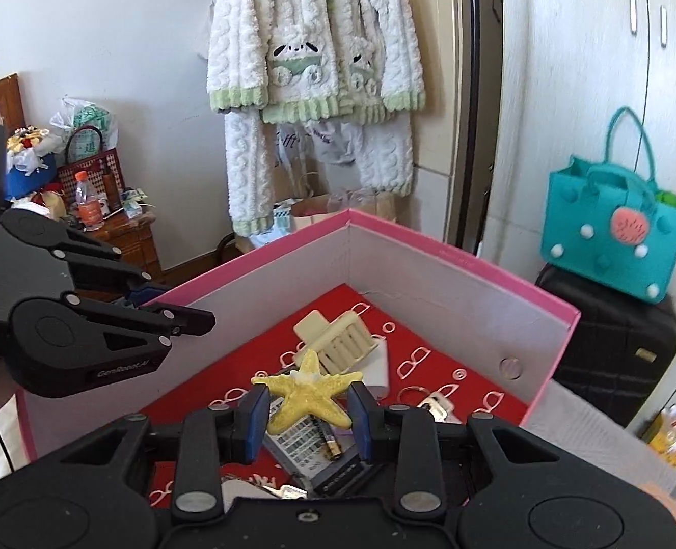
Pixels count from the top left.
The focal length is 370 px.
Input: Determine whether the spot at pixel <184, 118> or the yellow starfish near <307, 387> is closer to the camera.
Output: the yellow starfish near <307, 387>
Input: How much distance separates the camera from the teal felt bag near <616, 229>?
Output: around 574 millimetres
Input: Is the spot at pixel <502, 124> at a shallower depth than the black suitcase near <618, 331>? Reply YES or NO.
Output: NO
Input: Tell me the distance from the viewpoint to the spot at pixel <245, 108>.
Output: around 822 millimetres
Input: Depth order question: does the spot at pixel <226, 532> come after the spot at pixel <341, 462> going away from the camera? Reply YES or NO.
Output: NO
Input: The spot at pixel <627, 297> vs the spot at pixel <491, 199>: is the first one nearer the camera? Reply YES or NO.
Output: YES
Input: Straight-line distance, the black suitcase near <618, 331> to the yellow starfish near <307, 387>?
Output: around 763 millimetres
